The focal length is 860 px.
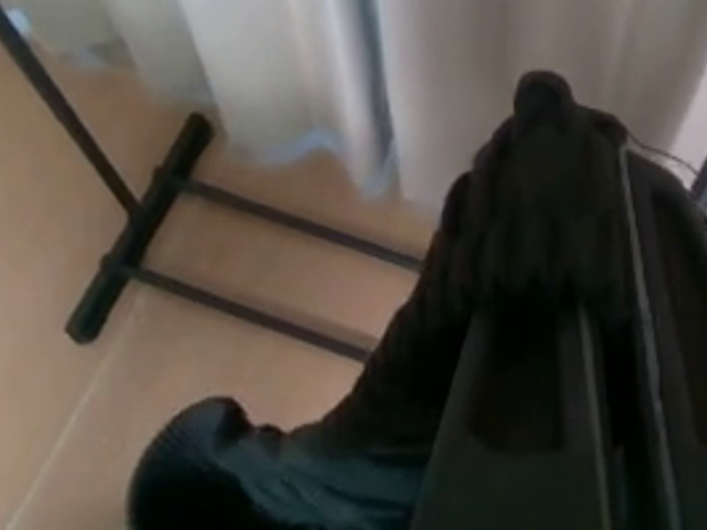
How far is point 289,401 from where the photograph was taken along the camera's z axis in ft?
4.39

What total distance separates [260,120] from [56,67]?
450 mm

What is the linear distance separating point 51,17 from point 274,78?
16.61 inches

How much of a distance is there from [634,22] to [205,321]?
0.80 metres

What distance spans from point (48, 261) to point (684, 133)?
1.01 metres

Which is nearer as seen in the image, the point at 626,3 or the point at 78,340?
the point at 626,3

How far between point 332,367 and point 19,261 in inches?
20.67

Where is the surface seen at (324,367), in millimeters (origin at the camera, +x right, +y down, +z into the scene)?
(-35, 153, 1350)

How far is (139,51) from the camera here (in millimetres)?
1423

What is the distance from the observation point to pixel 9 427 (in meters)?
1.38

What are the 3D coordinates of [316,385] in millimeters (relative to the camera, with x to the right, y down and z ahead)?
(-46, 179, 1341)

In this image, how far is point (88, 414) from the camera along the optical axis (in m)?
1.37

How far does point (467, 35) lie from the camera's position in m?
1.01

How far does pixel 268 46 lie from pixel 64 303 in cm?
52.3

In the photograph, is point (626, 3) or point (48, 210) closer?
point (626, 3)

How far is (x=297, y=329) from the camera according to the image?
136.7 cm

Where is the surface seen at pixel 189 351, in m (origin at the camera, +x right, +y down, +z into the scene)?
(-0.235, 0.128, 1.389)

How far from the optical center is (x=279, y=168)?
149.2 cm

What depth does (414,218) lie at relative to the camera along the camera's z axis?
1428 mm

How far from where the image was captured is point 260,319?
54.32 inches

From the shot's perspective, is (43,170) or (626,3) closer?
(626,3)
